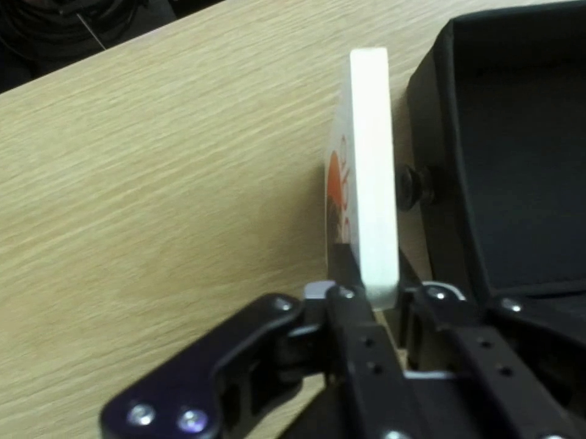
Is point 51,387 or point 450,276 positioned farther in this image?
point 51,387

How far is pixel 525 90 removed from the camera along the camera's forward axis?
0.836 ft

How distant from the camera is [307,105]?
0.26 m

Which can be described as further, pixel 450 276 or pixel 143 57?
pixel 143 57

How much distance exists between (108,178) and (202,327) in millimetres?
103

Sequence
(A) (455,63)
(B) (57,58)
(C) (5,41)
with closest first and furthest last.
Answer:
(A) (455,63)
(C) (5,41)
(B) (57,58)

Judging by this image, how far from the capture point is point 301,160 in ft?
0.85

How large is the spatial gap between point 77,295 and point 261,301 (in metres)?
0.17

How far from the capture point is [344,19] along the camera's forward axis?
268 millimetres

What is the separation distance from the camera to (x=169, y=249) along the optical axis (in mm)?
256

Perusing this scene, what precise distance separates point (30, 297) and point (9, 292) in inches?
0.48

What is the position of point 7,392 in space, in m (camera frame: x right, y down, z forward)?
(-0.159, 0.097, 0.247)

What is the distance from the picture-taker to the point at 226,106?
265 mm

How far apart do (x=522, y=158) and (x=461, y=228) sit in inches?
3.80

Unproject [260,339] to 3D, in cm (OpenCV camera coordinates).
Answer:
(-0.8, 2.8, 10.6)

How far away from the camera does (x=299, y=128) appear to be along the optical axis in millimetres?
262

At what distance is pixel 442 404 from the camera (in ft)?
0.29

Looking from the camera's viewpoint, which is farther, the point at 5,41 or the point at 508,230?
the point at 5,41

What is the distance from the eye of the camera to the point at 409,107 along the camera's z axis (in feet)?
0.83

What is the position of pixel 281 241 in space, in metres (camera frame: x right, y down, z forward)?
(-0.006, 0.012, 0.255)

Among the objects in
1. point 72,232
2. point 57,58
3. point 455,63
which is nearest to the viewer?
point 455,63

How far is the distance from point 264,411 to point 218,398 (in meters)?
0.03

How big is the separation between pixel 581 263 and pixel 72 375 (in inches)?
11.23
